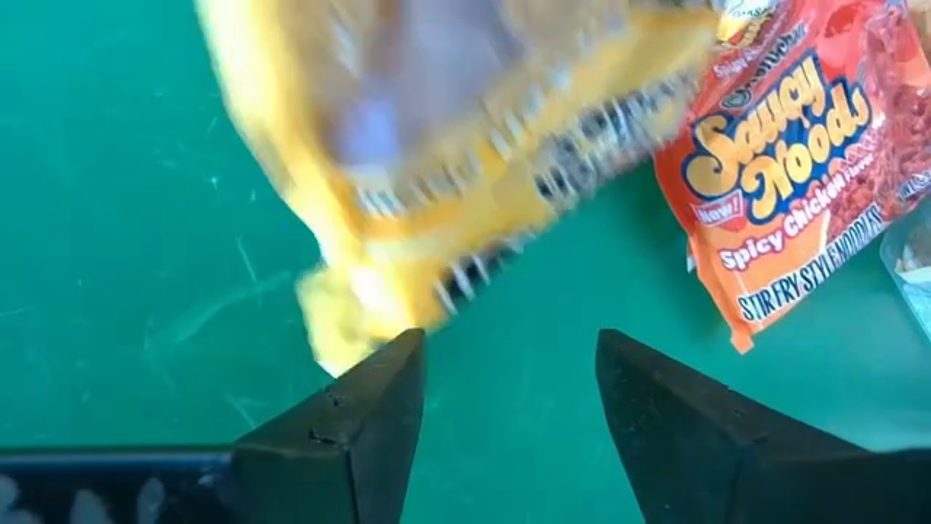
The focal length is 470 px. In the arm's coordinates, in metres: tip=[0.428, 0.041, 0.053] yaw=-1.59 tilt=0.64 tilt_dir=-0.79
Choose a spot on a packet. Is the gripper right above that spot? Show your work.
Packet: pixel (793, 166)
Spot straight below the gripper: (430, 338)
Error right in the picture ≈ 0.133 m
Error up in the picture ≈ 0.063 m
Picture right, in the arm's axes = (cos(yaw), sin(yaw)) = (cos(-1.59), sin(-1.59)) = (-0.019, -1.000)
Picture up, in the arm's axes = (-sin(yaw), cos(yaw)) = (1.000, -0.019)
Move = error right × picture right + error up × picture up = 0.133 × (-0.019, -1.000) + 0.063 × (1.000, -0.019) = (0.060, -0.134) m
New position = tip + move = (0.428, 0.041) + (0.060, -0.134) = (0.488, -0.093) m
Distance to move = √(0.060² + (-0.134)²) = 0.147 m
Lined up (within 0.02 m)? 0.147 ≥ 0.02, so no
